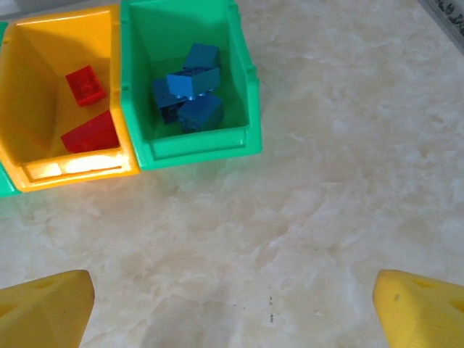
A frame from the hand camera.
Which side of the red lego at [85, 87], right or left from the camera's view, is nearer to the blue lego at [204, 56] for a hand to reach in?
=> right
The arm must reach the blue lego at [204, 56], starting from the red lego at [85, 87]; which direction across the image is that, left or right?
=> right
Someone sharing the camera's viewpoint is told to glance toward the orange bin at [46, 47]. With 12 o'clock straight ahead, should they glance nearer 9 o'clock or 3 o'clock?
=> 9 o'clock
